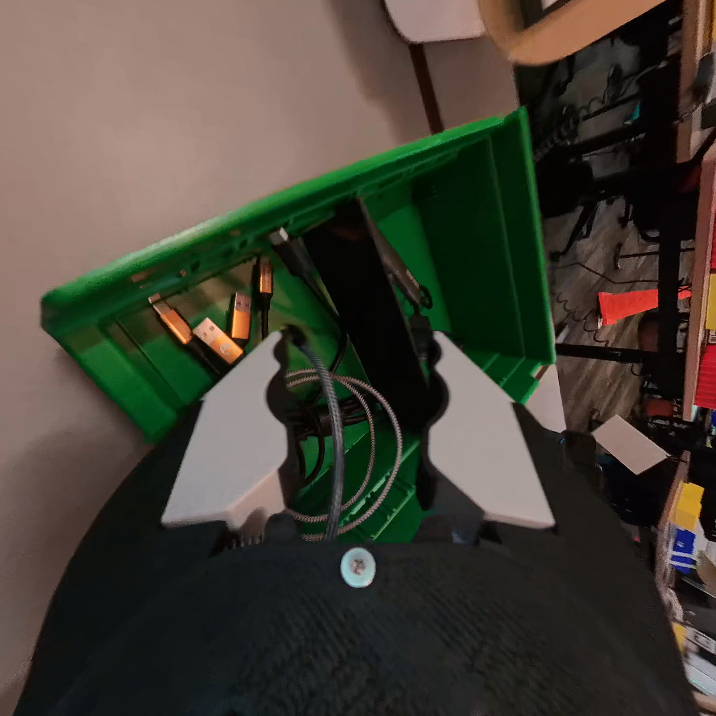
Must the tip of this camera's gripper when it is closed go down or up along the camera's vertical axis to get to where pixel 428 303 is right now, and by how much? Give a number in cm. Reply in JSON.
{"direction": "up", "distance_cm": 4.2}

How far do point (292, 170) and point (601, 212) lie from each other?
3.162m

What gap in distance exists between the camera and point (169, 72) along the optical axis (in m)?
0.170

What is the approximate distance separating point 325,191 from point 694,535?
3.695 metres

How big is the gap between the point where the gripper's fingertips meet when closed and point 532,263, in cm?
19.0

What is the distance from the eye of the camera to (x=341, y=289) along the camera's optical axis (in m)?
0.223

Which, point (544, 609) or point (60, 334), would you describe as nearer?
point (544, 609)

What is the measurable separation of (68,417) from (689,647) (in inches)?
242.64

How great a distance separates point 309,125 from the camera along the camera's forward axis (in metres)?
0.222

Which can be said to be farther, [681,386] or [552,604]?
[681,386]

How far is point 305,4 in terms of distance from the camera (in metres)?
0.208

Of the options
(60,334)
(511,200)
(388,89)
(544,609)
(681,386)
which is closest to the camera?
(544,609)

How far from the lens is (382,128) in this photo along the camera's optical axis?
26.1cm

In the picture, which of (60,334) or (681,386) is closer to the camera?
(60,334)

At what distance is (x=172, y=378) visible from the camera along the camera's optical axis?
18.9 cm

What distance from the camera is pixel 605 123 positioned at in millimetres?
2106

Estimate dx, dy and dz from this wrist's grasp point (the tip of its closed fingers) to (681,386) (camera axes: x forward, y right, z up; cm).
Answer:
(131.7, 158.1, -15.6)

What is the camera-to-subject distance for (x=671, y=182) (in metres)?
1.146

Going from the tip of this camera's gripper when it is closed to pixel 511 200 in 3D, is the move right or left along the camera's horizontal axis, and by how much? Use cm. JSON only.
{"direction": "right", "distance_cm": 12.1}

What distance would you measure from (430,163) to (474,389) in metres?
0.184

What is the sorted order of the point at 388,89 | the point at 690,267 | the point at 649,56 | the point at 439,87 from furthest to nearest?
1. the point at 690,267
2. the point at 649,56
3. the point at 439,87
4. the point at 388,89

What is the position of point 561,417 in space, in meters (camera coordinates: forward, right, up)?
(0.611, 0.414, -0.121)

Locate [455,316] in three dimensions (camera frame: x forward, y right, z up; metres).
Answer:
(0.335, 0.109, 0.046)

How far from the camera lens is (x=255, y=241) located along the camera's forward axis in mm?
147

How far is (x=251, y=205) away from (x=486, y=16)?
21.6cm

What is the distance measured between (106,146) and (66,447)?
0.537ft

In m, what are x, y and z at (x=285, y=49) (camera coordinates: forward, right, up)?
(0.205, -0.049, 0.210)
